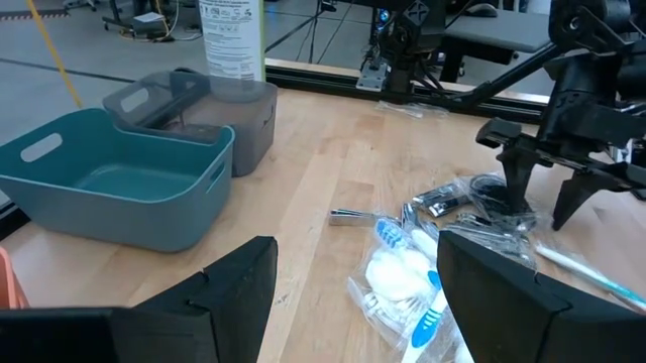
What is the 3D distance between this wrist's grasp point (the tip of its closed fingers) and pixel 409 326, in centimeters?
18.2

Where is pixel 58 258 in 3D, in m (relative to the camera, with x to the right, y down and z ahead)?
(-0.251, 0.069, 0.303)

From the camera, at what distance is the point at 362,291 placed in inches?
11.57

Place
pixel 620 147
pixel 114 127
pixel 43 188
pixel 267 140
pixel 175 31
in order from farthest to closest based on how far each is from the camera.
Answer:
pixel 175 31, pixel 267 140, pixel 114 127, pixel 620 147, pixel 43 188

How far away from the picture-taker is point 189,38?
3.833 metres

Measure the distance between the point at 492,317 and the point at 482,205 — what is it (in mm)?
347

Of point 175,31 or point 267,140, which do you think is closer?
point 267,140

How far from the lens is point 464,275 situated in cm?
8.6

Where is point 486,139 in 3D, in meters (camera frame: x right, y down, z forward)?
(0.199, -0.056, 0.405)

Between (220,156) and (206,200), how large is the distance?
0.044 meters

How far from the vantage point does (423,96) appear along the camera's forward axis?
2.086 ft

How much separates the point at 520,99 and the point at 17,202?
79.5 centimetres

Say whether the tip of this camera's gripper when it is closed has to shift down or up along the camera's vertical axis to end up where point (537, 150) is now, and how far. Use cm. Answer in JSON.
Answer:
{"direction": "up", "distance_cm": 5.8}

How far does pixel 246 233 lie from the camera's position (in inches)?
13.57

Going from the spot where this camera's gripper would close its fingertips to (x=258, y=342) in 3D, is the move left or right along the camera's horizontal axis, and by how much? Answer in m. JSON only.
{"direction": "left", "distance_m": 0.028}

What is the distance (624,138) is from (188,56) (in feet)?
12.144

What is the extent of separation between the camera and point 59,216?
29.9 cm

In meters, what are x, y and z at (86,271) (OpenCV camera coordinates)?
(-0.217, 0.079, 0.294)

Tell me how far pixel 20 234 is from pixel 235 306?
38.3cm

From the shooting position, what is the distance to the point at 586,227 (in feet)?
1.263

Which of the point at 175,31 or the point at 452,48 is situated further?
the point at 175,31

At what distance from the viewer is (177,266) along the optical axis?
30.4cm

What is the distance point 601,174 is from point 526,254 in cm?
13.2

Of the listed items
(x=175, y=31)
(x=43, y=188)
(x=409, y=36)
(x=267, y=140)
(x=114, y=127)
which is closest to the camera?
(x=43, y=188)

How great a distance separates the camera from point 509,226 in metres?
0.363

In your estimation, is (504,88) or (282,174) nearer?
(282,174)

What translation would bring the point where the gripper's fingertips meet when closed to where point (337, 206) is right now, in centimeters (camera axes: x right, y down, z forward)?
(0.4, 0.6, 27.9)
